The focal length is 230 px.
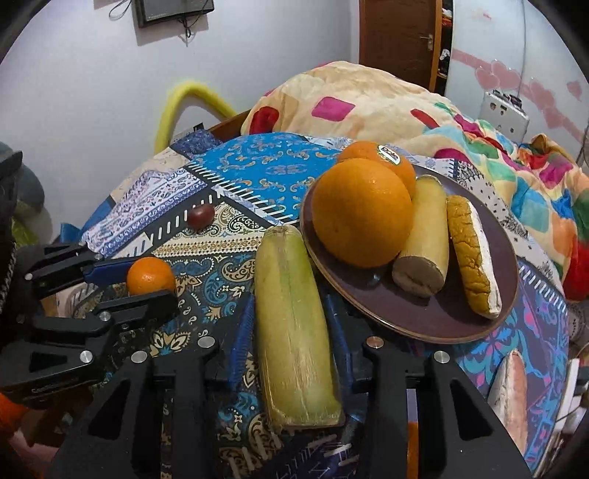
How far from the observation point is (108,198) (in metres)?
0.383

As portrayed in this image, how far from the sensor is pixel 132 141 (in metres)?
0.837

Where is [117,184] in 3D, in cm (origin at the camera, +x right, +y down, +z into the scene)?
(-85.1, -30.0, 88.0)

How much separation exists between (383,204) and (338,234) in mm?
30

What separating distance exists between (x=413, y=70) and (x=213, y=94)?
6.555ft

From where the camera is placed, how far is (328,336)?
0.094 m

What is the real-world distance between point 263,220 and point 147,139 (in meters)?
1.111

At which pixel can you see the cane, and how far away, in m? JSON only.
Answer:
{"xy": [296, 324], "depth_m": 0.093}

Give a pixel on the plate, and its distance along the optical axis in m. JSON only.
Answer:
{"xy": [423, 324], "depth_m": 0.105}

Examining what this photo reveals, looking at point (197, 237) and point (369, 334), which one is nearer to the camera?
point (369, 334)

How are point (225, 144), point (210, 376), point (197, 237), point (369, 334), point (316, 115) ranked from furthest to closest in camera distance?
point (316, 115)
point (225, 144)
point (197, 237)
point (369, 334)
point (210, 376)

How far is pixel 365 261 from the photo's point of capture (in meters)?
0.119

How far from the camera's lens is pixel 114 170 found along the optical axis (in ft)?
2.727

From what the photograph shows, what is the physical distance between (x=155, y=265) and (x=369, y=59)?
279.5 cm

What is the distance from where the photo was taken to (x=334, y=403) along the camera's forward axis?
0.072m

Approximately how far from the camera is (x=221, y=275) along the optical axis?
6.08 inches

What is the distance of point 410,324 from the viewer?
105 mm

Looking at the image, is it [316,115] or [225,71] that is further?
[225,71]

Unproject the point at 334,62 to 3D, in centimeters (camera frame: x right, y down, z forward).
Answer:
(16.6, -64.0, 60.1)
